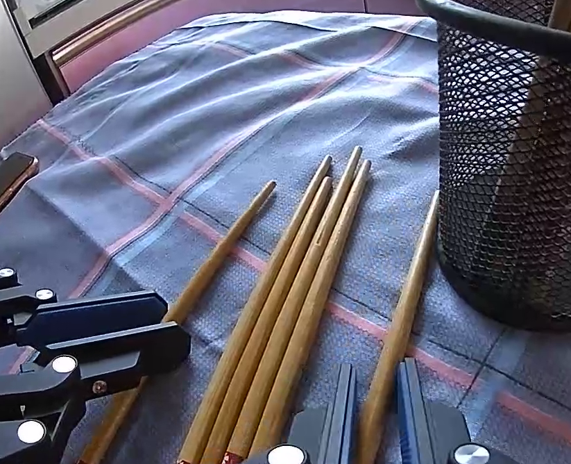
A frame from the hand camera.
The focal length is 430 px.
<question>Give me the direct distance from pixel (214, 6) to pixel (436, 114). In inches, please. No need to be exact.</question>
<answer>24</answer>
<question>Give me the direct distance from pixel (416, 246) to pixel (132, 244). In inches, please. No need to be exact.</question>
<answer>5</answer>
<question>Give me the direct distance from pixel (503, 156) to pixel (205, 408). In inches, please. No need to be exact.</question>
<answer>4</answer>
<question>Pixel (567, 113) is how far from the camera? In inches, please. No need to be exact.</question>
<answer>3</answer>
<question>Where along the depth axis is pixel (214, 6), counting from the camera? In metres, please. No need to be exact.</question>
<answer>0.68</answer>
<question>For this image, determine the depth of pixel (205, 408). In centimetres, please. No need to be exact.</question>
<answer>13</answer>
